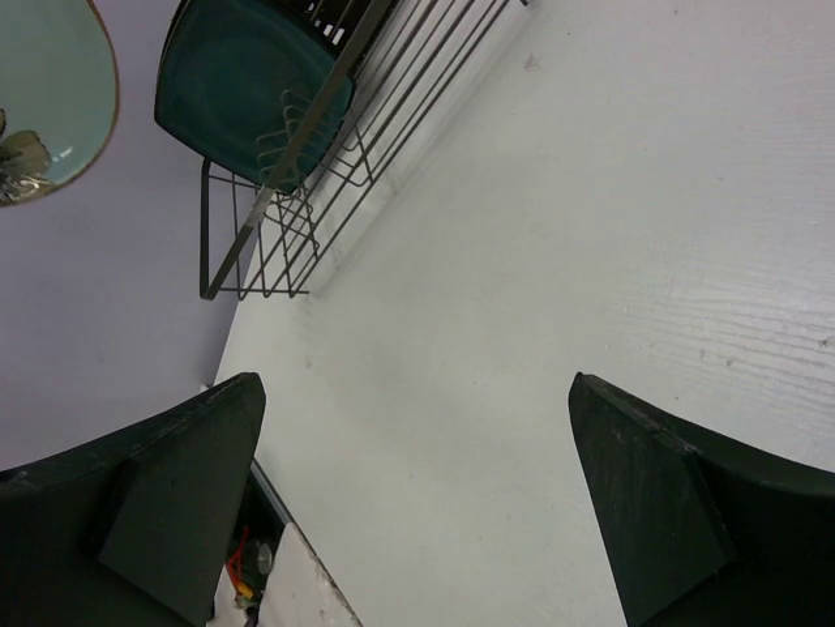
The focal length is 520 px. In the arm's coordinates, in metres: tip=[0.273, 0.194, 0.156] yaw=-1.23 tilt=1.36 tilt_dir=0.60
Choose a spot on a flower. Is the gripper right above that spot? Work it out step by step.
Flower: at (24, 157)
Spot straight below the gripper: (669, 434)
Offset right in the picture: about -0.278 m
Offset up in the picture: about 0.193 m
Picture right, in the arm's axes = (cos(yaw), sin(yaw)) = (cos(-1.23), sin(-1.23)) = (0.334, -0.942)
Picture up, in the arm's axes = (-sin(yaw), cos(yaw)) = (0.942, 0.334)
Move = offset right * picture right + offset up * picture up = -0.278 * (0.334, -0.942) + 0.193 * (0.942, 0.334) = (0.089, 0.326) m
Goal = tip + move = (0.273, 0.194) + (0.089, 0.326) = (0.362, 0.520) m
Length of the move = sqrt(0.089^2 + 0.326^2) = 0.338 m
Lined up (within 0.02 m)? 0.338 >= 0.02, so no
